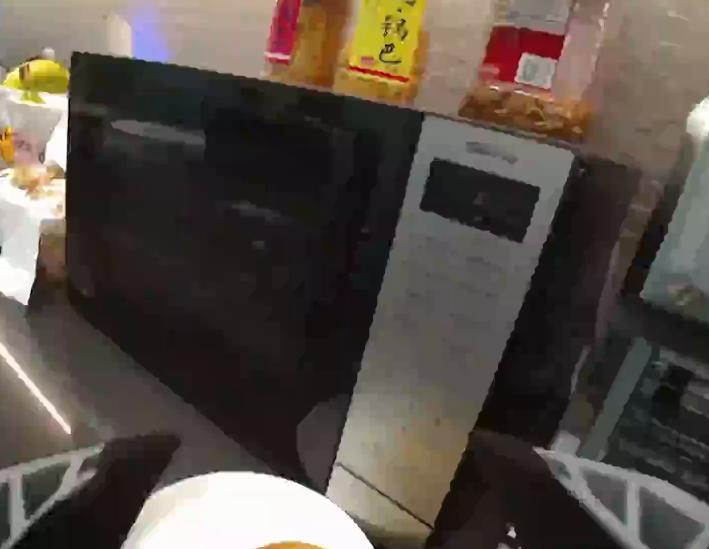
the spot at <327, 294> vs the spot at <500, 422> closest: spot at <500, 422>
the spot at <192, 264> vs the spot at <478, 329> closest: spot at <478, 329>
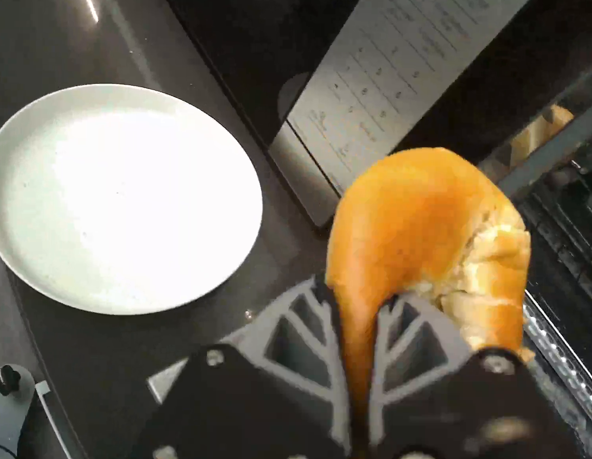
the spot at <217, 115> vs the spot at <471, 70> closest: spot at <471, 70>
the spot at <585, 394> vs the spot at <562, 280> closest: spot at <585, 394>
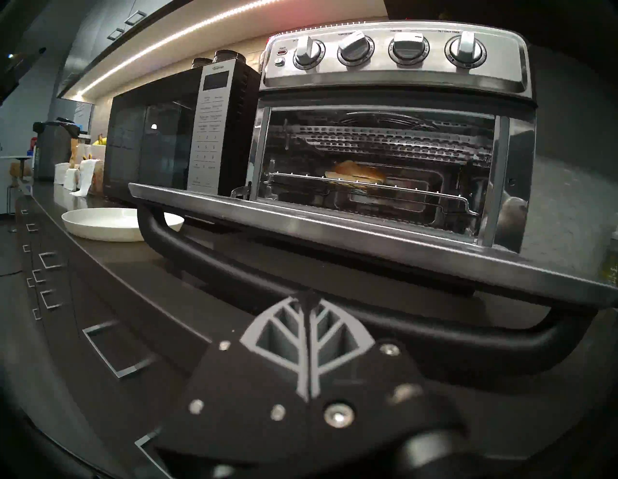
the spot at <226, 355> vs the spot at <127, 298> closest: spot at <226, 355>
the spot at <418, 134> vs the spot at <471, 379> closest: spot at <471, 379>
